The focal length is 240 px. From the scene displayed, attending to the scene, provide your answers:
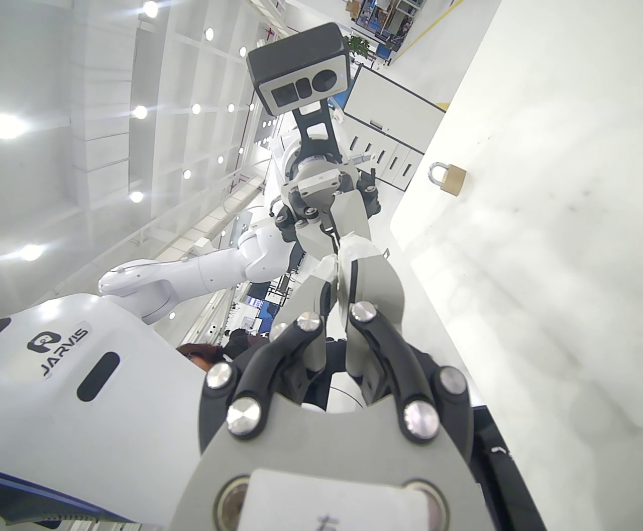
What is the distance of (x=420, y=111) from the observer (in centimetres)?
155.6

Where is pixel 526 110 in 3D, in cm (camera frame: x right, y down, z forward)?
(27.7, -18.0, 30.3)

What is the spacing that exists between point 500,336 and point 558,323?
0.195 ft

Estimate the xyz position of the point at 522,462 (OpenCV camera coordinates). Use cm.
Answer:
(17.1, 17.8, 17.6)

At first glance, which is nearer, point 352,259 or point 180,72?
point 352,259

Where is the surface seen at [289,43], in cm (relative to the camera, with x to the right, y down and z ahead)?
(-1.8, -13.8, 16.2)

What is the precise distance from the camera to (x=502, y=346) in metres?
0.236

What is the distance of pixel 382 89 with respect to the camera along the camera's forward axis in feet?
5.060

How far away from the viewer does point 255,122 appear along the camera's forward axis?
5.689 metres

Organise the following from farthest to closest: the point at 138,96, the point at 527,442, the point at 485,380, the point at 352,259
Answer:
1. the point at 138,96
2. the point at 485,380
3. the point at 527,442
4. the point at 352,259

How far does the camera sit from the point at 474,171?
1.224ft

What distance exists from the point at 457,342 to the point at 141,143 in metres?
4.647

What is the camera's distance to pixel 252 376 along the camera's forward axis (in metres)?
0.066

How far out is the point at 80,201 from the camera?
10.145 ft

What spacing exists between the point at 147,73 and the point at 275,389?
14.877 feet

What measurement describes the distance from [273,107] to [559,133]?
0.304m

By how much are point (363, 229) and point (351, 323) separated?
0.090 m

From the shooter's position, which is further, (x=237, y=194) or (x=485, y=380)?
(x=237, y=194)

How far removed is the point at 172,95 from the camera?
12.034ft

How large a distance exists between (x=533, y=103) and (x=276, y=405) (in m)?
0.436

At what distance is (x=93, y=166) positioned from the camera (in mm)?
3057

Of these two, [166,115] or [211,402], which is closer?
[211,402]

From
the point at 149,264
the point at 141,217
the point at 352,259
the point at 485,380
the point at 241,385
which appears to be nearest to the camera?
the point at 241,385
